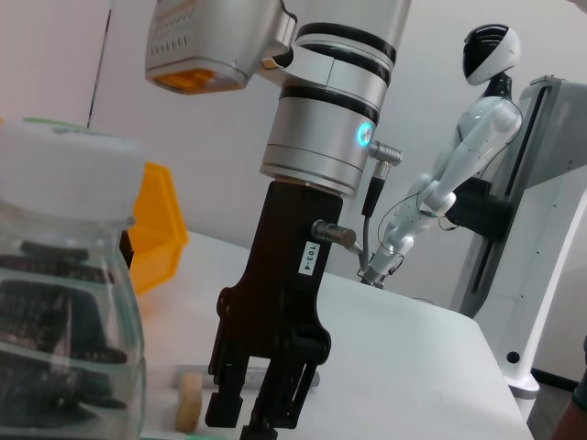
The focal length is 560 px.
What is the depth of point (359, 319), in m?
0.606
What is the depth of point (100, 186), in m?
0.123
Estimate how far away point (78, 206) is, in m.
0.121
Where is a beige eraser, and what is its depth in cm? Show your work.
Pixel: (190, 401)
Edge pixels: (178, 401), (201, 403)
Apparent span = √((201 − 178)² + (403 − 401)²) = 23 px
Actual span ≈ 1.4 cm
Depth = focal length × actual span / apparent span = 560 × 1.4 / 23 = 34.1 cm
